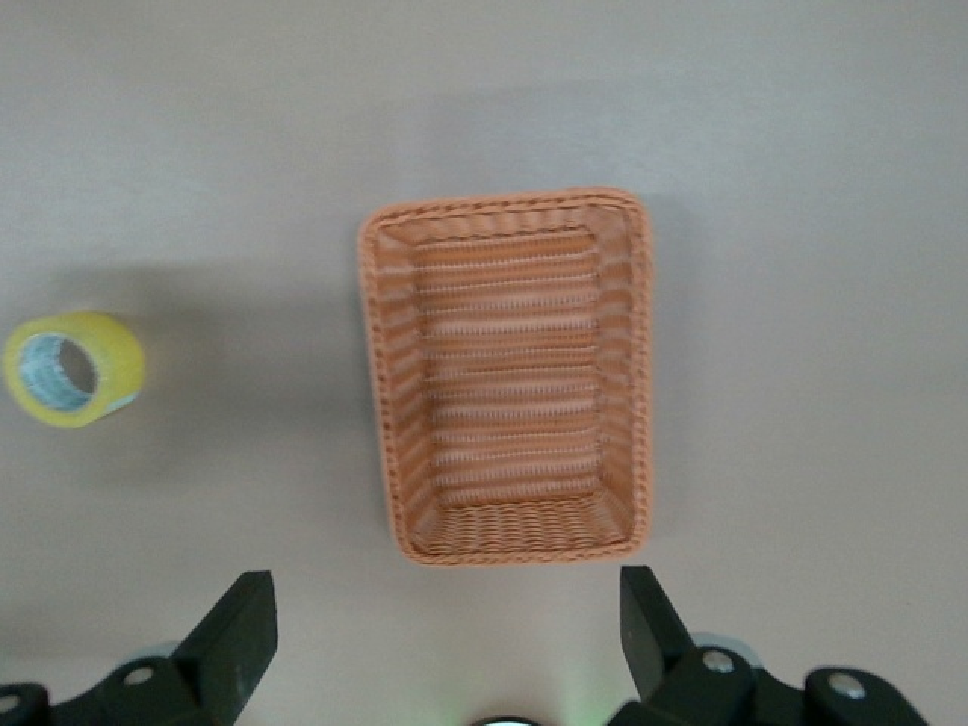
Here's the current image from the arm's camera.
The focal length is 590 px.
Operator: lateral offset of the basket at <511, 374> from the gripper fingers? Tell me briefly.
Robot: It's 1.5 inches right.
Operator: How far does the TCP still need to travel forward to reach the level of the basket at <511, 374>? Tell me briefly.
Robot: Looks like 16.2 inches.
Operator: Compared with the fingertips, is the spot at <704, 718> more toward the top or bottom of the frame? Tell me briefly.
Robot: The spot at <704, 718> is closer to the bottom edge than the fingertips.
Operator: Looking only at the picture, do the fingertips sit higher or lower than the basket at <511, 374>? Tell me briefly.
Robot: The fingertips are lower in the picture.
